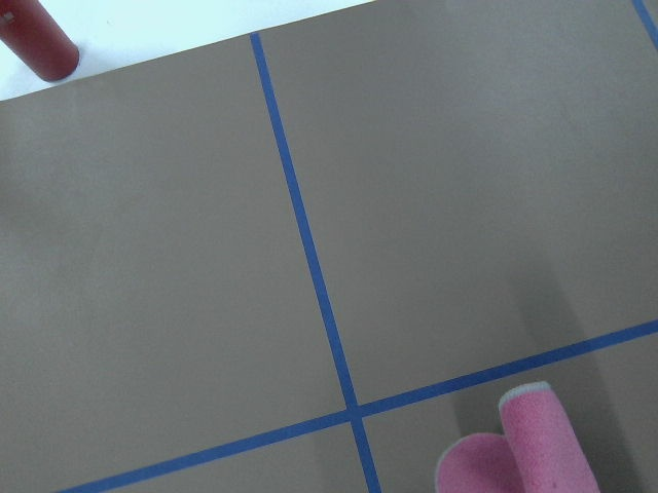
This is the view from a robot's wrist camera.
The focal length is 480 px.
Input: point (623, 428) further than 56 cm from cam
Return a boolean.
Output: False
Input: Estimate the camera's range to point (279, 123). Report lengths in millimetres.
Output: Approximately 486 mm.
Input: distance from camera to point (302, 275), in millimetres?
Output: 443 mm, roughly.
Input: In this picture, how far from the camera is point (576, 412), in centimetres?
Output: Looks like 40.0 cm.
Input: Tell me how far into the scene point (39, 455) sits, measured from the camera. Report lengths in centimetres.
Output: Roughly 41.4 cm.
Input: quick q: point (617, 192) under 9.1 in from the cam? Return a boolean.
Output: False
